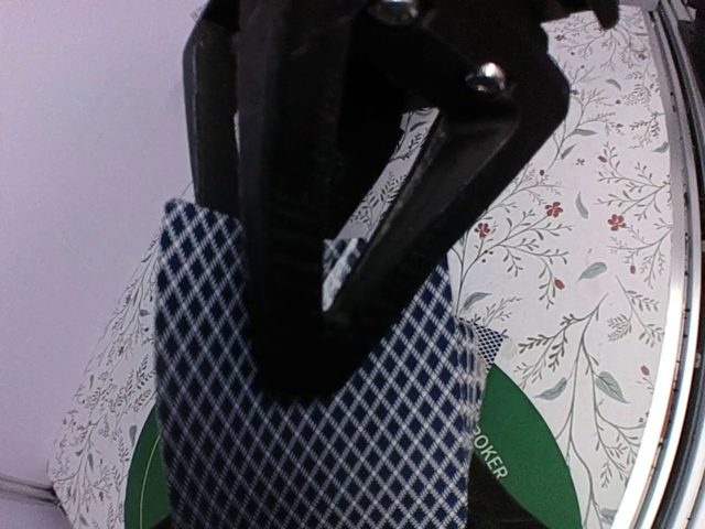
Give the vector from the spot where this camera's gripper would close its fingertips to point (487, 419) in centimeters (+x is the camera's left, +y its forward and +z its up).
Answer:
(-10.4, 16.1, -6.9)

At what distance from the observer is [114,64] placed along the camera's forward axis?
459 mm

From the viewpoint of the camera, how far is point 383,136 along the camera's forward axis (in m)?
0.108

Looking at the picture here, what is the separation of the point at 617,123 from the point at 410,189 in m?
0.411

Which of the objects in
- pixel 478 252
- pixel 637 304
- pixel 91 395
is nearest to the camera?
pixel 637 304

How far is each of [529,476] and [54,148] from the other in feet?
2.231

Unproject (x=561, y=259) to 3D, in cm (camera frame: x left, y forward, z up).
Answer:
(-18.5, 29.3, 0.0)

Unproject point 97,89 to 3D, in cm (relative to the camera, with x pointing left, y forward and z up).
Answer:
(39.1, 45.1, 26.3)

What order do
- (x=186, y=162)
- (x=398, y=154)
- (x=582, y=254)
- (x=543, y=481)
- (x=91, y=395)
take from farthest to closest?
1. (x=186, y=162)
2. (x=91, y=395)
3. (x=398, y=154)
4. (x=582, y=254)
5. (x=543, y=481)

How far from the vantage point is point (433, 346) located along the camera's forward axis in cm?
6.6

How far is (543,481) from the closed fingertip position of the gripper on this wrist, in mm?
211

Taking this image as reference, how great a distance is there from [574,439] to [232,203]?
276mm

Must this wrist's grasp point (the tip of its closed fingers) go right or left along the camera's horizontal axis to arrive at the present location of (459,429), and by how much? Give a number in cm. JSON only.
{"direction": "right", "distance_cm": 2.0}

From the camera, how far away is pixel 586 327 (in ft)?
0.839

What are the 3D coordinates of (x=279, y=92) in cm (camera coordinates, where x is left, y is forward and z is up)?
(0.9, 4.3, 2.1)

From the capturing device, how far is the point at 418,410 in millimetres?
63

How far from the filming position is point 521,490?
216 mm

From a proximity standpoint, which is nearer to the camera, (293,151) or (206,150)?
(293,151)

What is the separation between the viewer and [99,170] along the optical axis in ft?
1.603

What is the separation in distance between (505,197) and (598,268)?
0.385 feet

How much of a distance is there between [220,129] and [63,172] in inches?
21.51

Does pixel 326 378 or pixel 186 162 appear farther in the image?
pixel 186 162

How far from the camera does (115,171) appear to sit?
0.511 meters

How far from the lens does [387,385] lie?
2.50 inches

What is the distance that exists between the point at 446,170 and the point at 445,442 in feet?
0.165

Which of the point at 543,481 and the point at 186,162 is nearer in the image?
the point at 543,481

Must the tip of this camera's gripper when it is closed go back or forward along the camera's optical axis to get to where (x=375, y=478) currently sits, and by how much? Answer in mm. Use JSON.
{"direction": "back", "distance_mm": 35}
